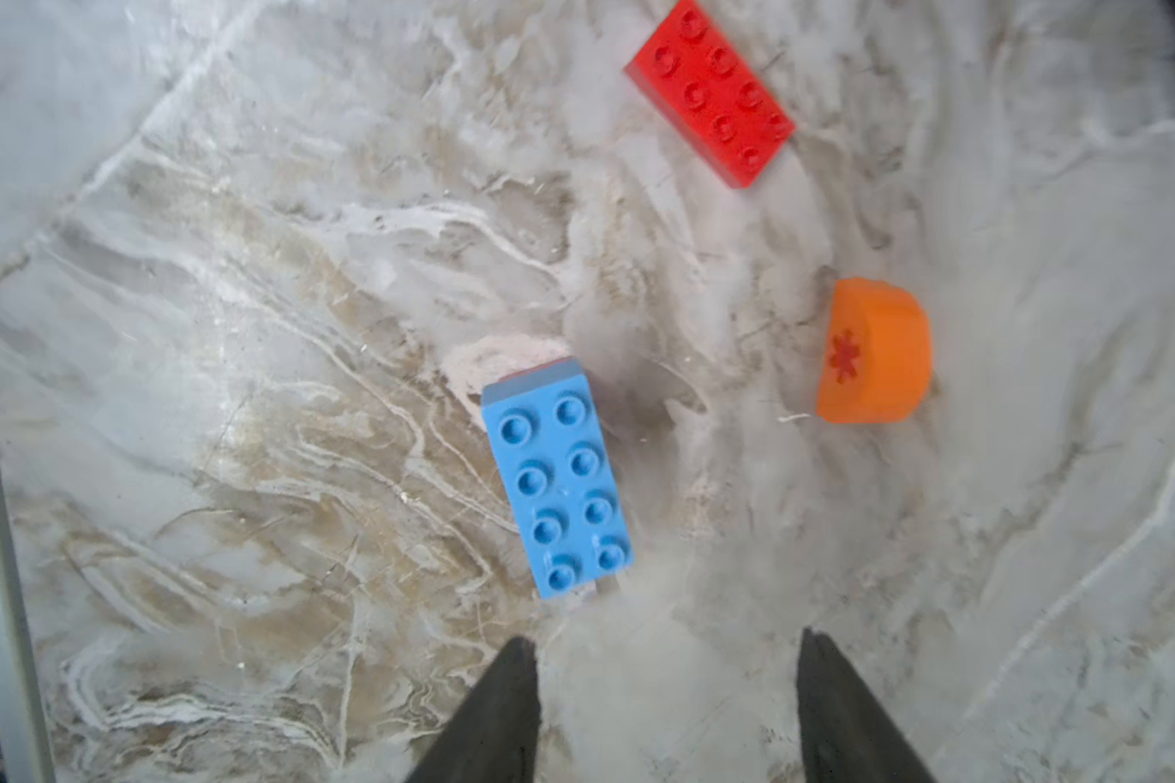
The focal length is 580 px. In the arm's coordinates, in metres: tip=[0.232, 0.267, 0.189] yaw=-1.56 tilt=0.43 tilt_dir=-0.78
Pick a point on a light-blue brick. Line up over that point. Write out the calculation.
Light-blue brick: pixel (539, 407)
Where the gripper would land: (587, 467)
Offset right in the picture ~ -0.014 m
Offset up in the picture ~ 0.018 m
Picture right, in the arm's axes = (cos(yaw), sin(yaw)) = (cos(-1.56), sin(-1.56)) = (0.011, -1.000)
Picture up, in the arm's axes = (-sin(yaw), cos(yaw)) = (1.000, 0.011)
Move = offset right * picture right + offset up * picture up = -0.014 * (0.011, -1.000) + 0.018 * (1.000, 0.011) = (0.018, 0.014) m
Target = tip + move = (0.232, 0.267) + (0.018, 0.014) = (0.250, 0.281) m
Distance to move = sqrt(0.018**2 + 0.014**2) = 0.023 m
Already lined up (within 0.02 m)? 0.023 >= 0.02, so no
